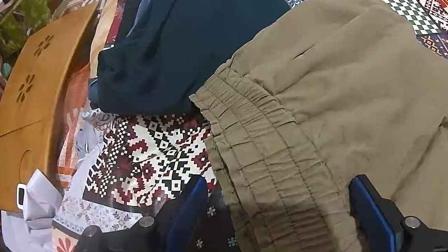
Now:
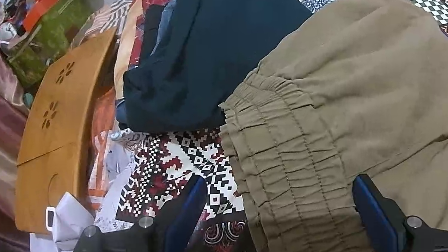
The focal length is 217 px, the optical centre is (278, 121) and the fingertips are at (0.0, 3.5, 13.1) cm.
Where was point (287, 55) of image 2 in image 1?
[262, 52]
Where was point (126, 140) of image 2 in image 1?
[96, 119]
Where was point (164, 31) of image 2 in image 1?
[143, 13]
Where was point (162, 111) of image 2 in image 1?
[133, 94]
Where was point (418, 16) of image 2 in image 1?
[396, 22]
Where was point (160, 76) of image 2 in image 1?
[134, 58]
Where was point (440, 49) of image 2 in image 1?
[416, 56]
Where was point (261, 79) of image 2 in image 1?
[236, 77]
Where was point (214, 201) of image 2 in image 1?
[175, 187]
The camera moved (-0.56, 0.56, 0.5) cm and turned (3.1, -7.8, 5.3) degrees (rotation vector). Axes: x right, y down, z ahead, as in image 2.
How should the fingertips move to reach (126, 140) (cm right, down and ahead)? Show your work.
Match in image 1: (96, 119)
Lens distortion: too large to triangulate
Estimated depth ≈ 22.2 cm
Right of the camera ≈ -19.1 cm
Down from the camera ≈ 2.4 cm
From the fingertips = (right, down, depth) - fingertips = (-19.1, 2.4, 22.2) - (0.0, 3.5, 13.1) = (-19.1, -1.1, 9.1) cm
Between the fingers? no
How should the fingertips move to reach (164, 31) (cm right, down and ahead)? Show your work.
Match in image 1: (143, 13)
Lens distortion: too large to triangulate
Estimated depth ≈ 25.1 cm
Right of the camera ≈ -15.7 cm
Down from the camera ≈ -12.3 cm
From the fingertips = (right, down, depth) - fingertips = (-15.7, -12.3, 25.1) - (0.0, 3.5, 13.1) = (-15.7, -15.8, 12.0) cm
Between the fingers? no
